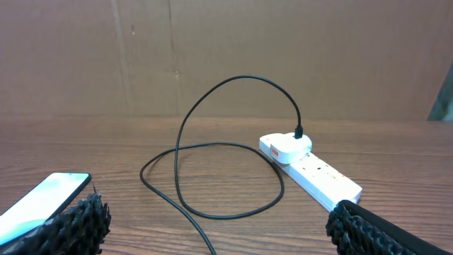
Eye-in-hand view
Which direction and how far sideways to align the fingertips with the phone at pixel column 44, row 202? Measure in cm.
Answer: left 27.2cm
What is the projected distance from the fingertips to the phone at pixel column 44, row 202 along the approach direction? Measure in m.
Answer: about 0.191m
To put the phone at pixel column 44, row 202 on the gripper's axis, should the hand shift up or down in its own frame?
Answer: down
